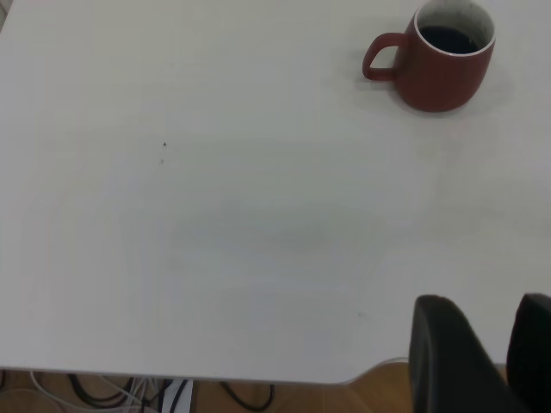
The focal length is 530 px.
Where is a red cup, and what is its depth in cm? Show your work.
Location: (442, 64)
Edge pixels: (406, 30), (482, 80)
Size in the image = sqrt((482 - 406)^2 + (80 - 30)^2) = 91 px
Physical size: about 9.4 cm
Depth = focal length * physical size / size in the image = 530 * 9.4 / 91 = 54.7 cm
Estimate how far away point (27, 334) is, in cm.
47.9
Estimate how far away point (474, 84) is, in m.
0.55
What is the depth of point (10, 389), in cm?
135.6
